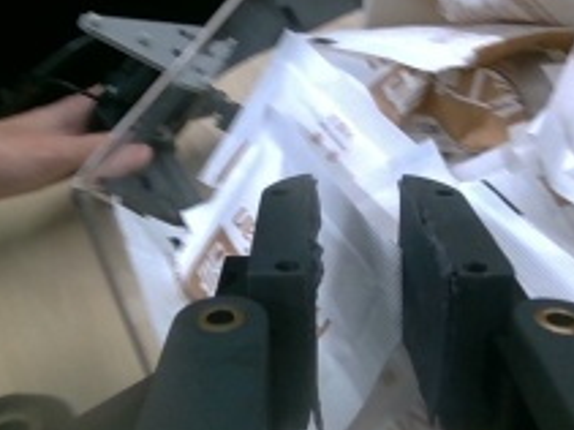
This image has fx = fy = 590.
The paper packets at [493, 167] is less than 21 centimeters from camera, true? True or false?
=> true
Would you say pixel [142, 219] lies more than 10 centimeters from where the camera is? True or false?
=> true
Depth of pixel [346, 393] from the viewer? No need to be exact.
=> 12 centimeters
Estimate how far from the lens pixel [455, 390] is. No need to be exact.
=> 8 centimeters
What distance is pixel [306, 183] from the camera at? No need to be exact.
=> 10 centimeters
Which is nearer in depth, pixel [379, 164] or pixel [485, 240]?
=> pixel [485, 240]
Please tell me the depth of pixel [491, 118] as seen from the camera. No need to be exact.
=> 14 centimeters
